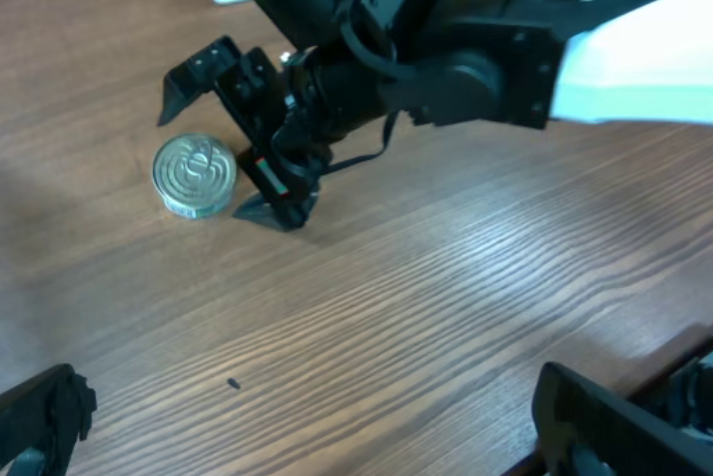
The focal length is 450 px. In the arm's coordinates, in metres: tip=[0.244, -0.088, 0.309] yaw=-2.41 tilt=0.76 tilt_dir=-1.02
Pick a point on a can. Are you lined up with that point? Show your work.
Can: pixel (195, 176)
Where the gripper would land if lowered straight down: (244, 368)
Error right in the image ≈ -0.055 m
Error up in the image ≈ 0.168 m
Image right, in the arm's axes = (cos(yaw), sin(yaw)) = (cos(-2.41), sin(-2.41)) = (-0.744, -0.668)
Image up, in the arm's axes = (-sin(yaw), cos(yaw)) = (0.668, -0.744)
Move = error right × image right + error up × image up = -0.055 × (-0.744, -0.668) + 0.168 × (0.668, -0.744) = (0.153, -0.088) m
Target = tip + move = (0.244, -0.088) + (0.153, -0.088) = (0.397, -0.176) m
Length of the move = √(0.153² + (-0.088)²) = 0.177 m
Lined up (within 0.02 m)? 0.177 ≥ 0.02, so no
